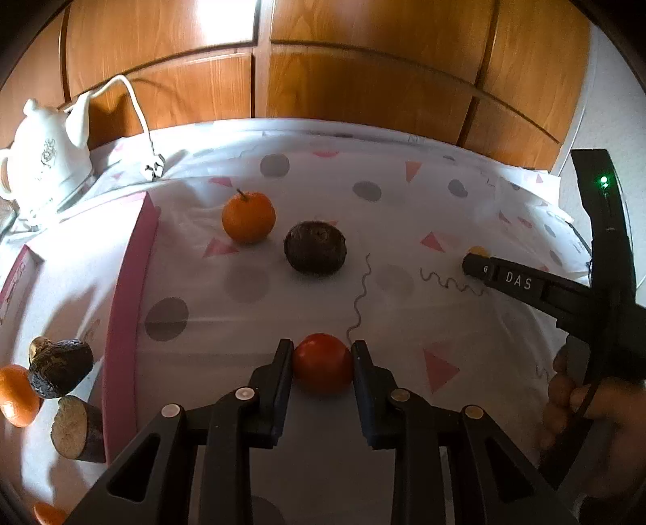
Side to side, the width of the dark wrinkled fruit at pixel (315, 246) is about 0.041 m.
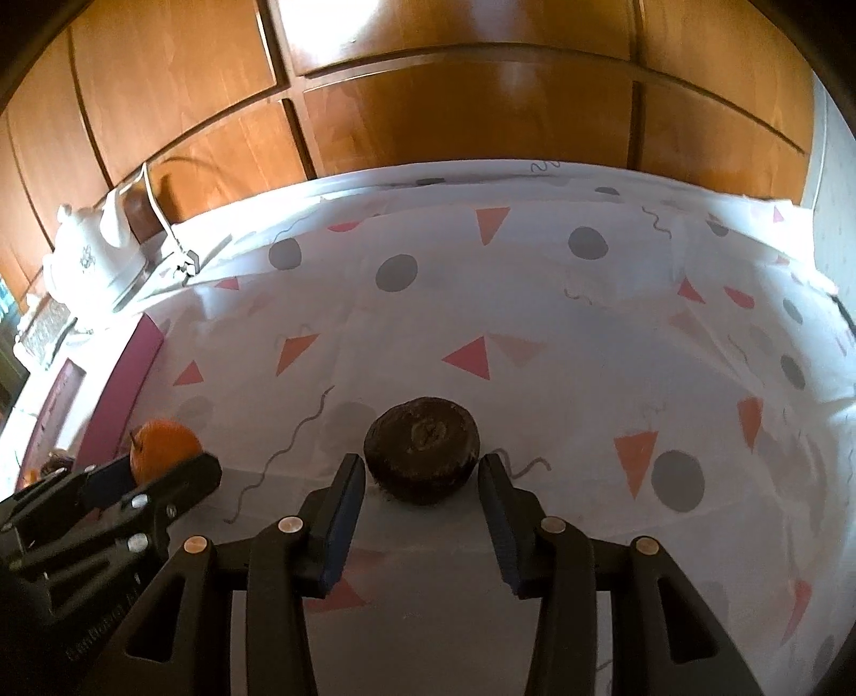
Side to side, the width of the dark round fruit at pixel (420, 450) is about 0.043 m.
